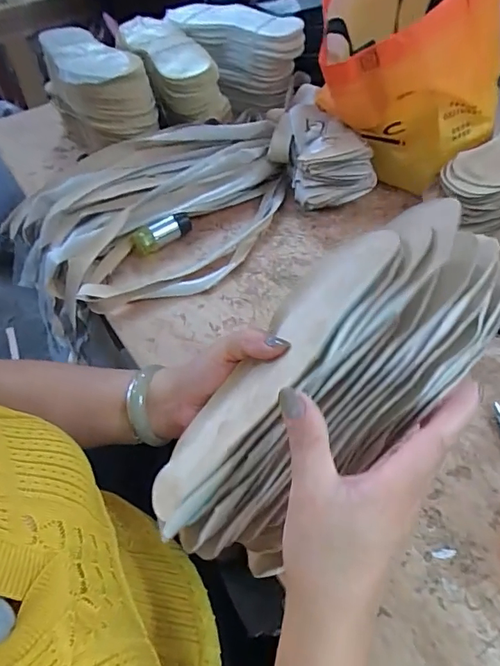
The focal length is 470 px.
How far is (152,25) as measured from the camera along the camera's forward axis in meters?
0.798

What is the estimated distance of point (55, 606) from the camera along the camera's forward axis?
23.2 centimetres

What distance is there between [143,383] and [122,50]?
0.571 metres

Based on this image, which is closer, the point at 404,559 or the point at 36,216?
the point at 404,559

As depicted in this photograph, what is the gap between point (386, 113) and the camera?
593mm

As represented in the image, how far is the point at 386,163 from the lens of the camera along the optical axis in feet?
2.314

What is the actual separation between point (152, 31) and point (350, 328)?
75.0 centimetres

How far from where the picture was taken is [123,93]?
0.672 meters

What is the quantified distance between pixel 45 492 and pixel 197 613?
189 millimetres

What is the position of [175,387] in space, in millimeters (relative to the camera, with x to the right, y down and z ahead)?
(-60, 44, 383)

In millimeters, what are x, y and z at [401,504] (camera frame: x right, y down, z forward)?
(77, 87, 238)

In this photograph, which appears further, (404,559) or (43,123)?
(43,123)

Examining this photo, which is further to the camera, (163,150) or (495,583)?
(163,150)

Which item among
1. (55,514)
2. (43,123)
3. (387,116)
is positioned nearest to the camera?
(55,514)

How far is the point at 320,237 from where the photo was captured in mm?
637

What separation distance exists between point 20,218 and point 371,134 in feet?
1.743

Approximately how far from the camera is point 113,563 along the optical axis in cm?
31.0

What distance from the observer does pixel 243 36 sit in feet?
2.489

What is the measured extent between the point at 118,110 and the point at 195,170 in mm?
141

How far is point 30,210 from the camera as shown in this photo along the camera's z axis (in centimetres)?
69.2

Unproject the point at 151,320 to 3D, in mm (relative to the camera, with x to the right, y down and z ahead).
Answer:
(-117, -15, 560)

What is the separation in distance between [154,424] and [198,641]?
0.170m

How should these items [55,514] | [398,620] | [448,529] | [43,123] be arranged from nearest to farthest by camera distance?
[55,514] < [398,620] < [448,529] < [43,123]
